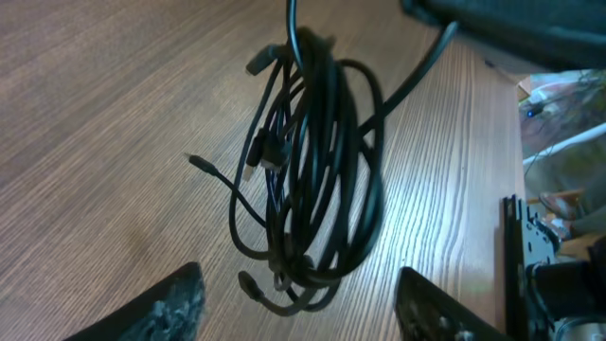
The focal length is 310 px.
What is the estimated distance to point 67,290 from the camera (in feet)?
0.658

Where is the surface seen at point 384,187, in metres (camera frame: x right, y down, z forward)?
(0.100, 0.019, 0.379)

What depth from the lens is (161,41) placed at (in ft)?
1.033

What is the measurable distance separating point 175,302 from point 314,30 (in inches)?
17.42

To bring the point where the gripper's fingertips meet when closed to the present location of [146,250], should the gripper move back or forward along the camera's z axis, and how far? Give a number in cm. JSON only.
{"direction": "forward", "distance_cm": 13.6}

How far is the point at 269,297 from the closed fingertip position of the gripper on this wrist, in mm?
182

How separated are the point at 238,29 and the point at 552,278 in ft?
1.601

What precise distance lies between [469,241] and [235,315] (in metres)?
0.327

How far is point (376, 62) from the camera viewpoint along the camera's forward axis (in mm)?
486

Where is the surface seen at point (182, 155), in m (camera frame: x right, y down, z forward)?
(-0.109, -0.014, 0.275)

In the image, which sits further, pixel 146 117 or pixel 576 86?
pixel 576 86

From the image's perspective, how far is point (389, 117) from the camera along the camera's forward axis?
440 mm

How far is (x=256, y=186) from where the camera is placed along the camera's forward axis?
297 millimetres

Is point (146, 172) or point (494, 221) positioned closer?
point (146, 172)

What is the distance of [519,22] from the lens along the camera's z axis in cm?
7.9

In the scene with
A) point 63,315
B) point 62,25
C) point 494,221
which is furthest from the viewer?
point 494,221

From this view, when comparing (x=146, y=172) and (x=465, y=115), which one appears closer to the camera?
(x=146, y=172)

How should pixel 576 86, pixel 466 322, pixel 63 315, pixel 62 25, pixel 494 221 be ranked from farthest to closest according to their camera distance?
1. pixel 576 86
2. pixel 494 221
3. pixel 62 25
4. pixel 63 315
5. pixel 466 322

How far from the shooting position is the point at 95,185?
233 millimetres

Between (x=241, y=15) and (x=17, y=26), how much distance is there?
0.728 ft

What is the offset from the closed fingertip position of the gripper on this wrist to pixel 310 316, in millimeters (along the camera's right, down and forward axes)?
(7, 94, 173)

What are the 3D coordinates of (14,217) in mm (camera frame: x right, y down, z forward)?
(-193, 31, 203)

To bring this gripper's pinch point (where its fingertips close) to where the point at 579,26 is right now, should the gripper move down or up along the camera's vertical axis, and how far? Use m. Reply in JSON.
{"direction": "up", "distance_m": 0.072}

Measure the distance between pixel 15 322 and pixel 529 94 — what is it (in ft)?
3.173

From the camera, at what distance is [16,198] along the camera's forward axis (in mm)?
208

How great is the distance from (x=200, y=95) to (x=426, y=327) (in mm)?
295

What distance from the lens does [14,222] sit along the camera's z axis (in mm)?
202
